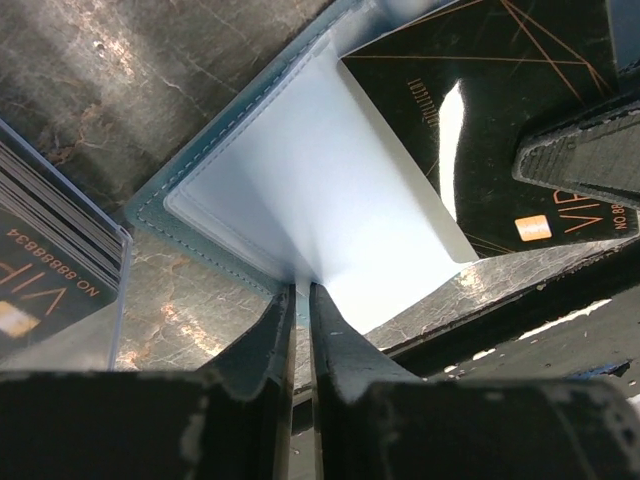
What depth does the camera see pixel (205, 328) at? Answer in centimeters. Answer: Depth: 15.9 centimeters.
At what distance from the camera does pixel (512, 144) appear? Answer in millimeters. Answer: 111 millimeters, roughly.
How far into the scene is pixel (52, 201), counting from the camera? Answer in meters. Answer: 0.101 meters, roughly.
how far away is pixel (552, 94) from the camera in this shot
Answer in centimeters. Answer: About 9.9 centimeters from the camera.
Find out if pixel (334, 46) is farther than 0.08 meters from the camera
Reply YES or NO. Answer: YES
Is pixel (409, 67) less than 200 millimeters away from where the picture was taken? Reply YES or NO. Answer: YES
